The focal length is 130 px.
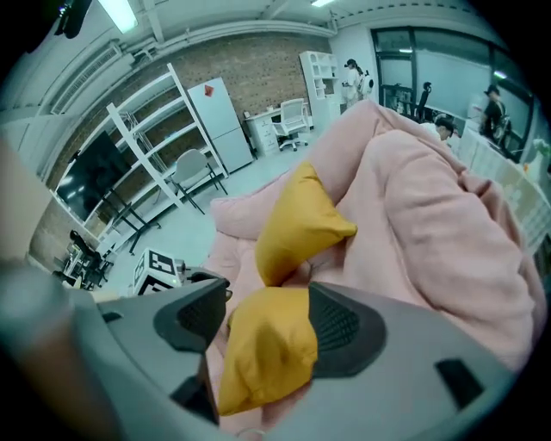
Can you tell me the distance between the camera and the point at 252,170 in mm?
2106

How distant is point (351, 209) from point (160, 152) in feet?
9.82

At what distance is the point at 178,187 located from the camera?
4.588 ft

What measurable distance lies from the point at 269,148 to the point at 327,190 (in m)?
2.41

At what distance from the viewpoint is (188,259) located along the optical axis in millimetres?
1230

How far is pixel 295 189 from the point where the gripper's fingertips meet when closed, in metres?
0.19

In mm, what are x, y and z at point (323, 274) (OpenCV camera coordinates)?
(119, 117, 258)

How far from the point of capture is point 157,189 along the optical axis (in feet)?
7.32

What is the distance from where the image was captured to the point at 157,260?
190mm

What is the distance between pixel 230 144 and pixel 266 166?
27.82 inches

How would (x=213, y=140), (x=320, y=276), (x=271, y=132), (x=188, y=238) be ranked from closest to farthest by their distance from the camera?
1. (x=320, y=276)
2. (x=188, y=238)
3. (x=213, y=140)
4. (x=271, y=132)

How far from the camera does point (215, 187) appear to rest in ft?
6.82

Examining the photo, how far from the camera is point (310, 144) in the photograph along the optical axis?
2222mm

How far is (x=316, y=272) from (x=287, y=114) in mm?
2376

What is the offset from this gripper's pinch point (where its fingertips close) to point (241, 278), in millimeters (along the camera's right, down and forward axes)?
(-104, 188, 400)

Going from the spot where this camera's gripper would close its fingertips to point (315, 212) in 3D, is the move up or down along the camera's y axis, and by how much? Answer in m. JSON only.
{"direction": "up", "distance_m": 0.067}

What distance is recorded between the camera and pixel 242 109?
2089 mm

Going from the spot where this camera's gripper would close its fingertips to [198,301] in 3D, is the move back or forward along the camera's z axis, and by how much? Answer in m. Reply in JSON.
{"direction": "back", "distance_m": 0.042}

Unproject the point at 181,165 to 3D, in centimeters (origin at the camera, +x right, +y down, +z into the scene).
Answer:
(-91.4, -57.6, 116.0)

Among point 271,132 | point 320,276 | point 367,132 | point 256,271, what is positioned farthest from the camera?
point 271,132

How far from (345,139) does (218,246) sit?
0.62 m

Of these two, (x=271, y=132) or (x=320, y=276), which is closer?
(x=320, y=276)

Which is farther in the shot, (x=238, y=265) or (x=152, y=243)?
(x=152, y=243)

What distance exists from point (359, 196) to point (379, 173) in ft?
0.16

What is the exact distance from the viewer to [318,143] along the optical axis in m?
0.28

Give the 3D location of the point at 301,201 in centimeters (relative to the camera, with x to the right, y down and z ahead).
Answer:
(5.9, -3.3, 22.5)

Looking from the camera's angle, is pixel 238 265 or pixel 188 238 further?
pixel 188 238
